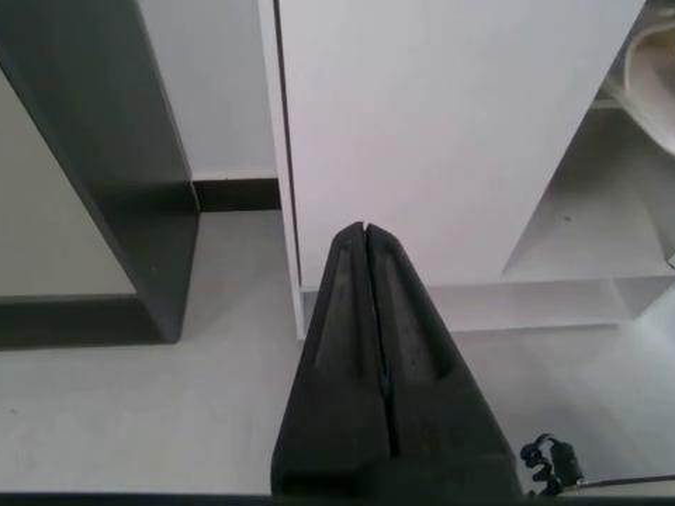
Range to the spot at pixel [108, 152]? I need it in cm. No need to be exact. 40cm
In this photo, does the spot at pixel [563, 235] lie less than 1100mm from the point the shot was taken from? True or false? true
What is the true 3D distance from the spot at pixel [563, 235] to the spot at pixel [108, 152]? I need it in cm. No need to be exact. 47cm
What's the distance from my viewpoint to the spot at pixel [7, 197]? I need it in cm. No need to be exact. 36cm
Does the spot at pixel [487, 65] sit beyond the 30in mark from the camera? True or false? false
